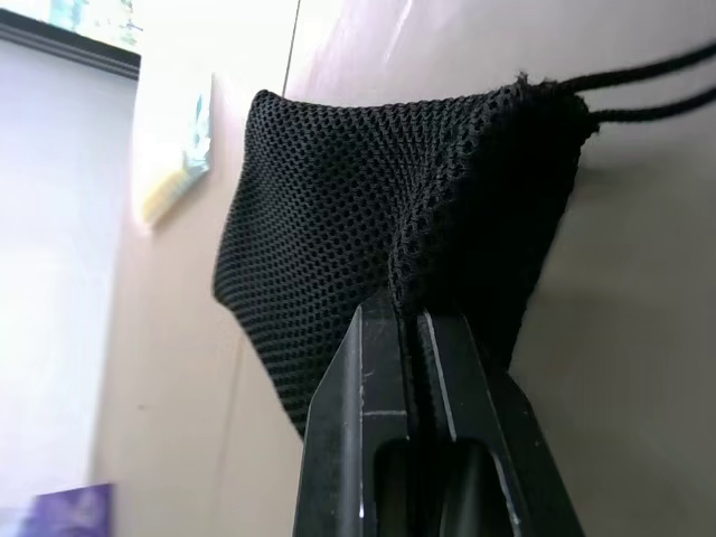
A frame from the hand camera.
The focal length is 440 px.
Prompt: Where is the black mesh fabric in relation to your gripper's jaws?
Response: The black mesh fabric is pinched between the two jaws of my gripper.

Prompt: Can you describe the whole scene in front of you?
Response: My dark gripper jaws are closed on the edge of a black mesh pouch with two cords, above a pale, glossy surface. In the blurry background there is a small yellow, white and light blue item, a large whitish area on the left, and something purple in the lower left corner.

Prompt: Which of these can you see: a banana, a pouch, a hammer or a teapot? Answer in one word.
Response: Pouch

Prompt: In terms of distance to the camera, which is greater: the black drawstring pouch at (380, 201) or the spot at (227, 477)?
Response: The spot at (227, 477).

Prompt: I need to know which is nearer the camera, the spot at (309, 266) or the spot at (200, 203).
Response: The spot at (309, 266).

